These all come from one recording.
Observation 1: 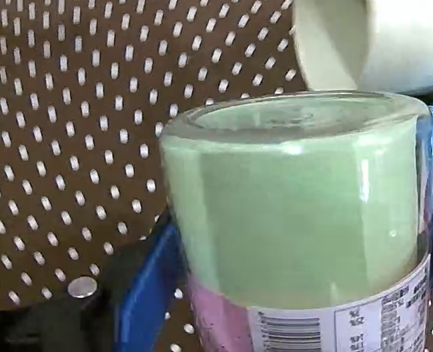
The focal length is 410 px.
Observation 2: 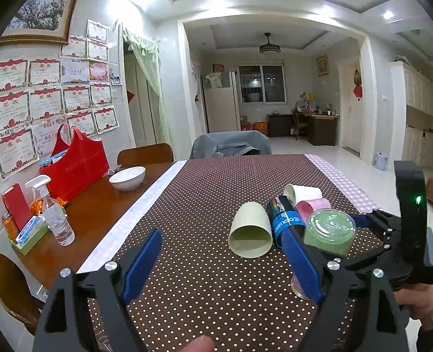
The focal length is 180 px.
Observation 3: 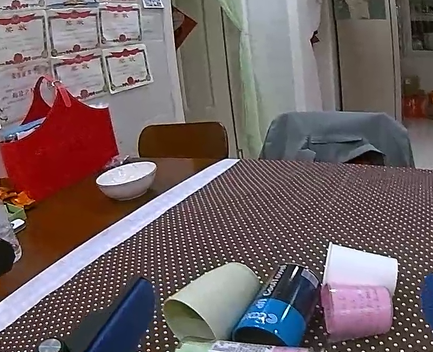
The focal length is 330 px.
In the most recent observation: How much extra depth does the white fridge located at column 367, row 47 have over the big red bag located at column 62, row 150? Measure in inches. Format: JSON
{"result_in": 89.3}

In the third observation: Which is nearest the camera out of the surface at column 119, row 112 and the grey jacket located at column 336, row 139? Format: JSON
{"result": "grey jacket located at column 336, row 139"}

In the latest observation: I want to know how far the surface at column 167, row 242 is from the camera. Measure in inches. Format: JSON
{"result_in": 23.4}

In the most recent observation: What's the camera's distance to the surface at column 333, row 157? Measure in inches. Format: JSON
{"result_in": 40.2}

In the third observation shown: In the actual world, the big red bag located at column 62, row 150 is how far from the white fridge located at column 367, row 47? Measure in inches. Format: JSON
{"result_in": 134.7}

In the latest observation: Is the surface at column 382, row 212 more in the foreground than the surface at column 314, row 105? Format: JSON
{"result": true}

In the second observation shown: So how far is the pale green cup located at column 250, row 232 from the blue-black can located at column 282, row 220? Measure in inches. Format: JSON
{"result_in": 2.8}

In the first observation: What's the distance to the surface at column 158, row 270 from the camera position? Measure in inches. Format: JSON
{"result_in": 3.7}

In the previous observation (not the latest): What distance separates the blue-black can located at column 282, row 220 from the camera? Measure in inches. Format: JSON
{"result_in": 11.8}

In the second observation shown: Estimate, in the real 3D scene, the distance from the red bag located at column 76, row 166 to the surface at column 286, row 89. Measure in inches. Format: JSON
{"result_in": 201.3}

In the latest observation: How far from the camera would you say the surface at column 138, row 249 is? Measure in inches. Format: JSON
{"result_in": 22.9}

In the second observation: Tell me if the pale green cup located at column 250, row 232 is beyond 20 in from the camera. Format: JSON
{"result": false}

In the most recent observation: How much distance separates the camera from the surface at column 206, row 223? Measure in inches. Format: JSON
{"result_in": 25.2}

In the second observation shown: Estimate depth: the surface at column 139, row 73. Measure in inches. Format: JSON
{"result_in": 78.2}

